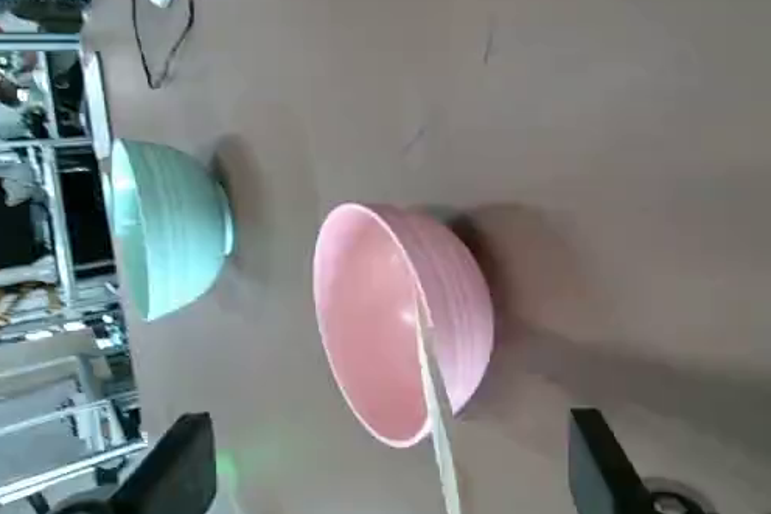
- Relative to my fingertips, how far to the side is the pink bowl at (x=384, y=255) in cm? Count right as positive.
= -1.7
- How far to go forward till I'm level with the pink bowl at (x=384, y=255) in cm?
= 18.5
